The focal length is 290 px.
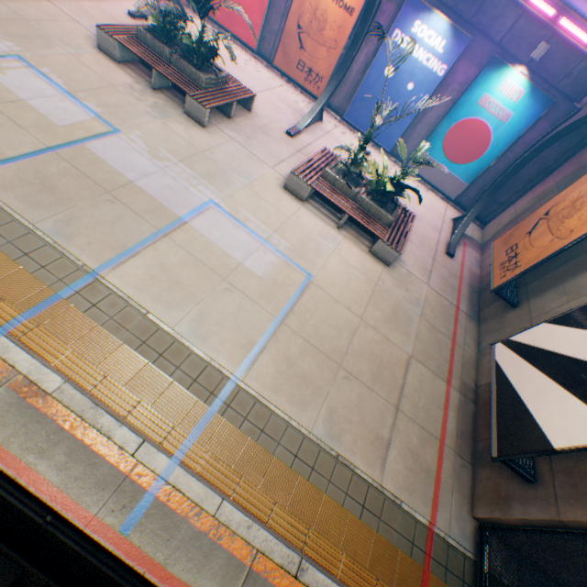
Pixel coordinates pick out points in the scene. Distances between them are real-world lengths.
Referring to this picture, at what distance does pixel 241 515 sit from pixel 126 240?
5.06 m

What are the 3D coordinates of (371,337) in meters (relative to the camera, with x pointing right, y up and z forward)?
(1.83, -1.03, 6.93)

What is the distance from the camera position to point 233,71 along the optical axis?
11742 millimetres

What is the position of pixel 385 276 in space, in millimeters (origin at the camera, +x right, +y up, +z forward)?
(2657, 489, 8461)

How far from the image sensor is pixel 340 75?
36.1 ft

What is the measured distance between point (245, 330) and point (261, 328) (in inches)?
13.6

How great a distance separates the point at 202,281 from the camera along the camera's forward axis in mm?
5867

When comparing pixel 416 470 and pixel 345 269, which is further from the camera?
pixel 345 269

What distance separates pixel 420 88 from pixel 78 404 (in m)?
14.3

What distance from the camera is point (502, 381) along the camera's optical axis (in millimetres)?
5734

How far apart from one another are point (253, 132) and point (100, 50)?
16.0 feet

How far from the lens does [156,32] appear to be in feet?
28.0

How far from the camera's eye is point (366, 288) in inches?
308

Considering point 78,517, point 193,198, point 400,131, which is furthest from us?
point 400,131

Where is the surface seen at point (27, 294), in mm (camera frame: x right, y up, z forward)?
(-4071, -21, 4484)

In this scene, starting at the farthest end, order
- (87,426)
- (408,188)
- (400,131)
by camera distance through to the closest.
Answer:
(400,131) → (408,188) → (87,426)

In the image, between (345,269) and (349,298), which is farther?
(345,269)

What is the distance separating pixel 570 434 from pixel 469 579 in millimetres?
3050

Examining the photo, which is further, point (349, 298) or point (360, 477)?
point (349, 298)

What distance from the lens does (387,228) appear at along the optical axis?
344 inches

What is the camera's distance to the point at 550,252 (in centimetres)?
693

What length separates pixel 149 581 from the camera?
12.7 feet

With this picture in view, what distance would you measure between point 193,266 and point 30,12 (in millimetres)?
9538
